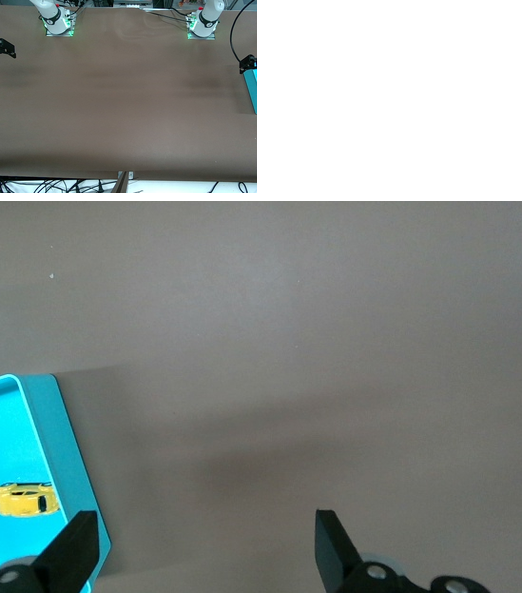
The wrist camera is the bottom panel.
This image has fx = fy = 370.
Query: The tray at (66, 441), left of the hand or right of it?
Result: left
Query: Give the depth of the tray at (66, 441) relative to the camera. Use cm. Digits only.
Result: 54.3
